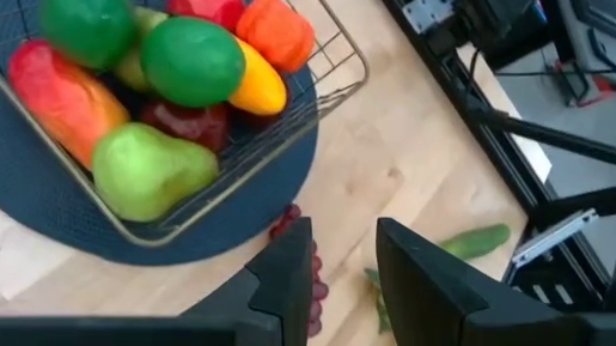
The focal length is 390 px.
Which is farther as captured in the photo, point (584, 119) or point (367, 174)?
point (584, 119)

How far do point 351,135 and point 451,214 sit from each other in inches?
8.30

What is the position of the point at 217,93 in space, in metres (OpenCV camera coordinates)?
(-0.067, -0.059, 0.285)

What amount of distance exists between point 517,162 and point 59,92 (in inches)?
28.09

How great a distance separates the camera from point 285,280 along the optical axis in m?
0.07

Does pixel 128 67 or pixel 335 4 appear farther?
pixel 335 4

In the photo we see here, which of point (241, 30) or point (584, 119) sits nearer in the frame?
point (241, 30)

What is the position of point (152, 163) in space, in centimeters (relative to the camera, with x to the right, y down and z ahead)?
(-10.8, -0.7, 26.9)

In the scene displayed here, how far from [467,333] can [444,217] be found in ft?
1.84

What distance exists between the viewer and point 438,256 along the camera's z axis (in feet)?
0.26

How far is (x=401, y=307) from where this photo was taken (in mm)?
85

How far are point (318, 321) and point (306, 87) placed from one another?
28.4cm

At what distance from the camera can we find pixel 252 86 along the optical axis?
0.33 metres

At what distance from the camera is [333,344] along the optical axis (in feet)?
1.41

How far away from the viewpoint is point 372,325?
1.521 ft

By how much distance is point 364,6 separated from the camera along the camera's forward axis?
0.62 metres

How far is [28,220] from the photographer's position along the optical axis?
0.31 meters

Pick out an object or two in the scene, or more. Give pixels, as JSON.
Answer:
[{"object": "basket", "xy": [334, 40]}]
